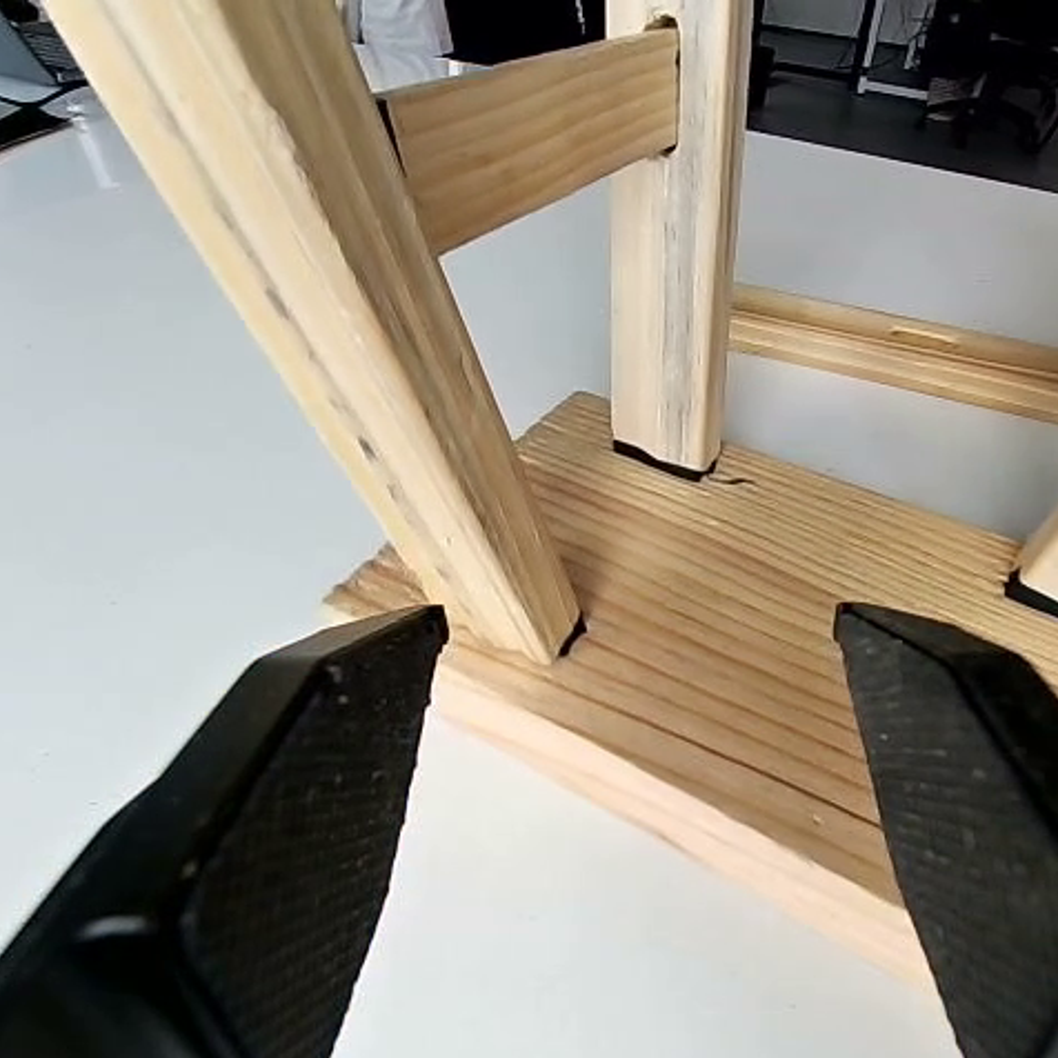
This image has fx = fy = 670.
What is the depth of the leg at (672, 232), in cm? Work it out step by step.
Physical span ≈ 3.8 cm
Opposite edges: (611, 228), (735, 237)
Span in the image = sqrt((735 - 611)^2 + (237 - 228)^2) = 124 px
Depth = focal length * physical span / span in the image = 670 * 3.8 / 124 = 20.5 cm
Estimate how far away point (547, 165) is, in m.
0.152
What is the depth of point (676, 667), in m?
0.177
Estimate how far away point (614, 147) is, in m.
0.167
